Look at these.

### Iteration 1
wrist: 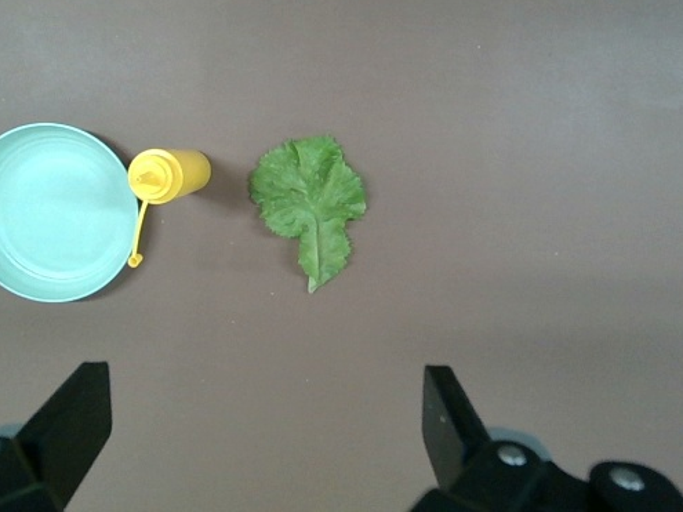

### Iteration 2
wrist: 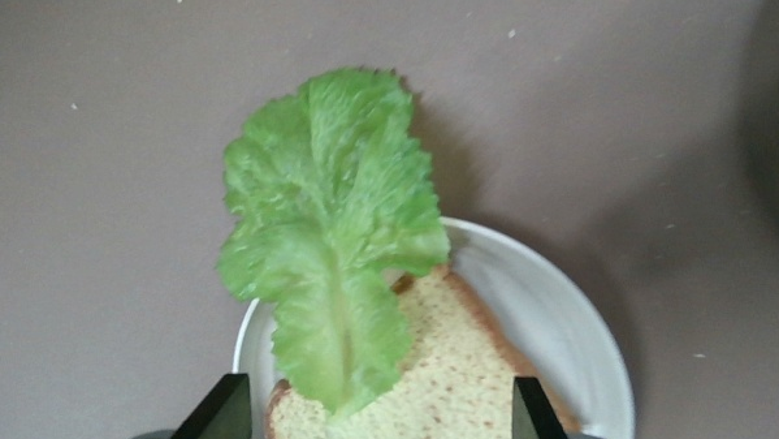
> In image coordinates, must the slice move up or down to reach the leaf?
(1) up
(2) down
1
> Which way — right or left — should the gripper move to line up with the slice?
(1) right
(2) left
1
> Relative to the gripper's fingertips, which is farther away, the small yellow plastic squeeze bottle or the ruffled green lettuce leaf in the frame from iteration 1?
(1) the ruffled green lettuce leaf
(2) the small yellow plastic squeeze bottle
1
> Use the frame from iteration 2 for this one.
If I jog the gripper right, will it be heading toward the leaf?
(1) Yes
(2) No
2
